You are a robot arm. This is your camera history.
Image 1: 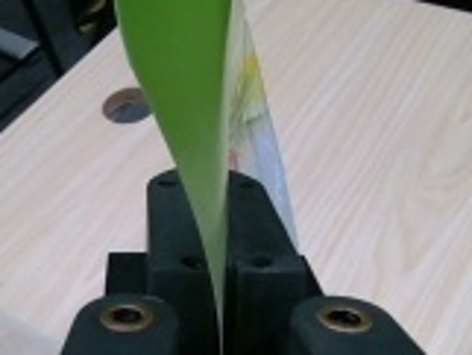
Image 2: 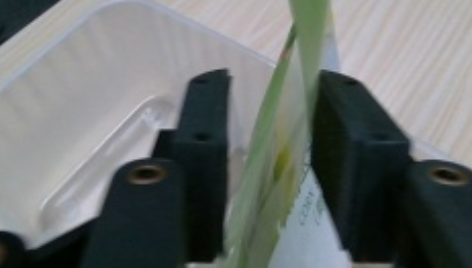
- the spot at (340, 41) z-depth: 351 mm
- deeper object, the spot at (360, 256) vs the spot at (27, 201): The spot at (27, 201)
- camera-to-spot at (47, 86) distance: 263 mm
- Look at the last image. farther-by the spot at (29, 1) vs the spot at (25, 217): 1089 mm
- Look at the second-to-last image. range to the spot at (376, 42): 617 mm
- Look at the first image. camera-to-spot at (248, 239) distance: 93 mm
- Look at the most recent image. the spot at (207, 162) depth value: 82 mm
